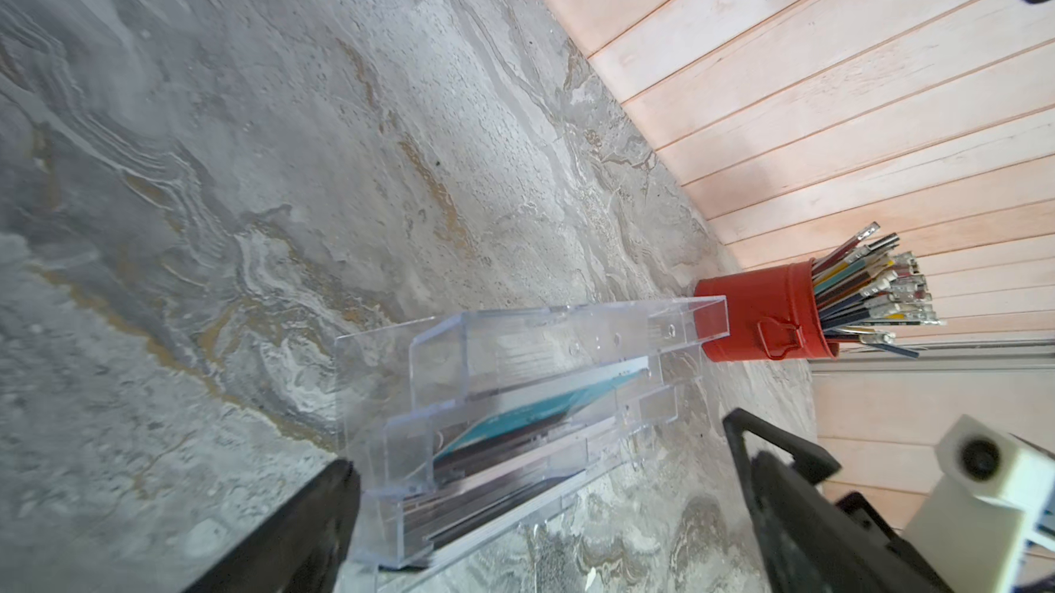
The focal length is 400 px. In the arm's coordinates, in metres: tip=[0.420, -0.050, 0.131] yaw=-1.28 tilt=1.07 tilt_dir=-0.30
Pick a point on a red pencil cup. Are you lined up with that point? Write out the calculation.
Red pencil cup: pixel (771, 306)
Where the gripper would land, going straight down: (349, 448)
Offset right in the image: about 0.351 m
Offset up in the image: about 0.099 m
Image right, in the arm's axes = (cos(yaw), sin(yaw)) = (cos(-1.28), sin(-1.28)) = (0.287, -0.958)
Image up, in the arm's axes = (-sin(yaw), cos(yaw)) = (0.958, 0.287)
Move = offset right * image right + offset up * image up = 0.351 * (0.287, -0.958) + 0.099 * (0.958, 0.287) = (0.196, -0.308) m
New position = tip + move = (0.420, -0.050) + (0.196, -0.308) = (0.616, -0.358) m
Length of the move = sqrt(0.196^2 + (-0.308)^2) = 0.365 m
Lined up (within 0.02 m)? 0.365 >= 0.02, so no
